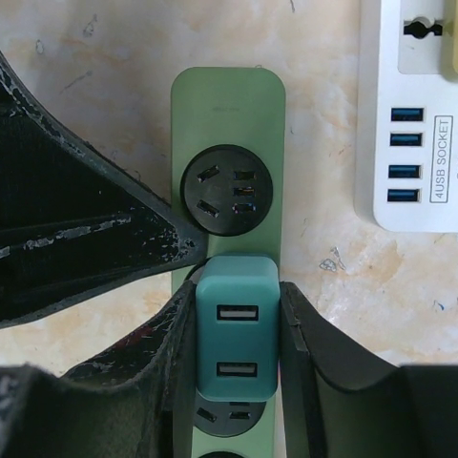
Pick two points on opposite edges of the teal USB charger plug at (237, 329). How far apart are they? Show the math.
True size ≈ 4.6 cm
Edges: (237, 256), (237, 401)
Size in pixels = 401 - 256 = 145 px
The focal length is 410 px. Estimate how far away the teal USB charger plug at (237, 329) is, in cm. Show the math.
Depth = focal length * true size / size in pixels = 410 * 4.6 / 145 = 13.0 cm
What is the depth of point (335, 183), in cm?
19.3
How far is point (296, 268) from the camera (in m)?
0.20
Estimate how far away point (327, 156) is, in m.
0.19
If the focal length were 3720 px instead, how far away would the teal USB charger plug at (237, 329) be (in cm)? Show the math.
Depth = focal length * true size / size in pixels = 3720 * 4.6 / 145 = 118.0 cm
